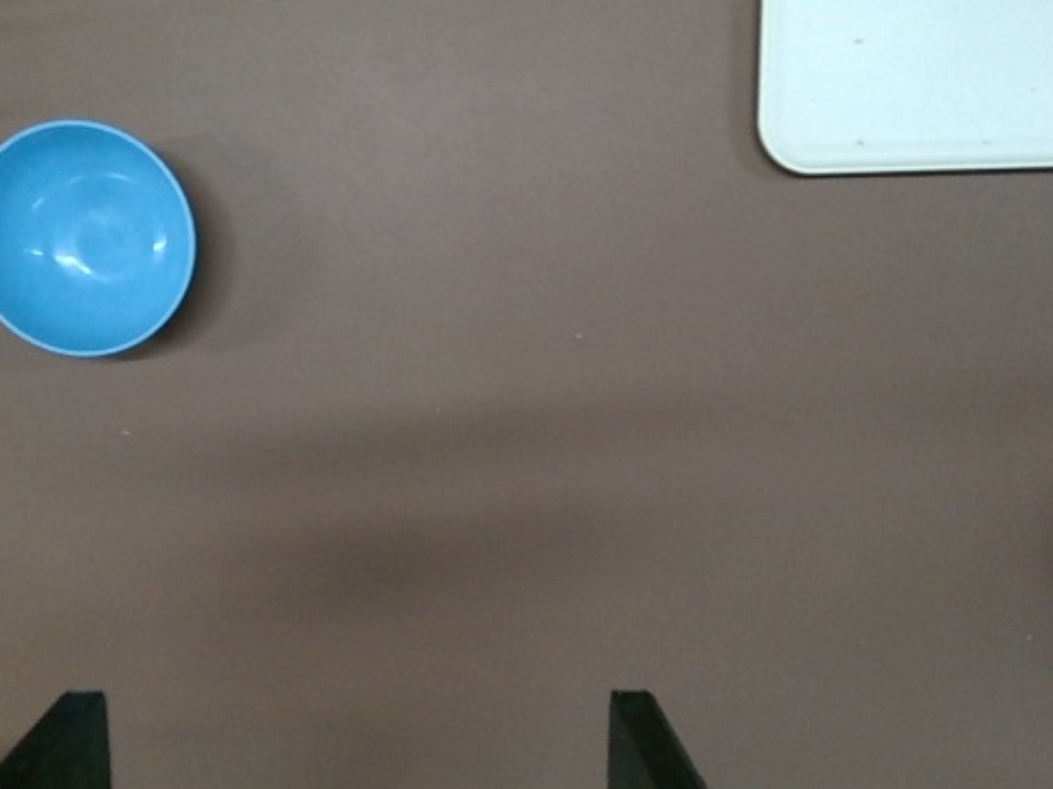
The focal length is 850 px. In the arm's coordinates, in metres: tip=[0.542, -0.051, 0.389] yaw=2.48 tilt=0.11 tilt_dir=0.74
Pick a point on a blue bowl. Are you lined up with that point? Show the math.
Blue bowl: pixel (80, 220)
Spot straight below the gripper: (410, 366)
Gap right in the picture ≈ -0.200 m
Gap up in the picture ≈ 0.098 m
Picture right, in the arm's axes = (cos(yaw), sin(yaw)) = (cos(2.48), sin(2.48)) = (-0.789, 0.614)
Picture up, in the arm's axes = (-sin(yaw), cos(yaw)) = (-0.614, -0.789)
Move = gap right × picture right + gap up × picture up = -0.200 × (-0.789, 0.614) + 0.098 × (-0.614, -0.789) = (0.098, -0.200) m
New position = tip + move = (0.542, -0.051) + (0.098, -0.200) = (0.640, -0.251) m
Length of the move = √(0.098² + (-0.200)²) = 0.223 m
Lined up (within 0.02 m)? 0.223 ≥ 0.02, so no
